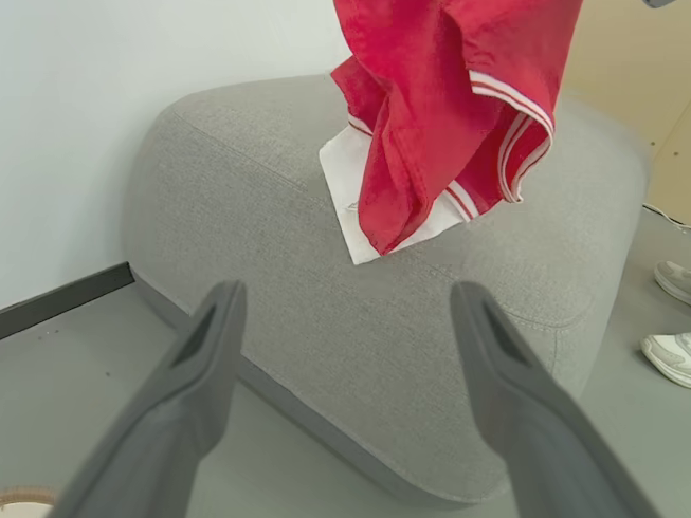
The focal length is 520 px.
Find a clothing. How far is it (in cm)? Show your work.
Position in the image: (454, 70)
Edge pixels: (343, 32), (560, 88)
Size in pixels = √((560 − 343)² + (88 − 32)²) = 224 px
True size ≈ 16.1 cm
Distance from the camera = focal length × true size ÷ size in pixels = 520 × 16.1 ÷ 224 = 37.4 cm
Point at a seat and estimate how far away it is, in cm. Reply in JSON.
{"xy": [273, 177], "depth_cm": 52.0}
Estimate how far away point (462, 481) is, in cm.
50.0
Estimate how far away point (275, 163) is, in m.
0.526
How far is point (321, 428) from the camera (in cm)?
59.8
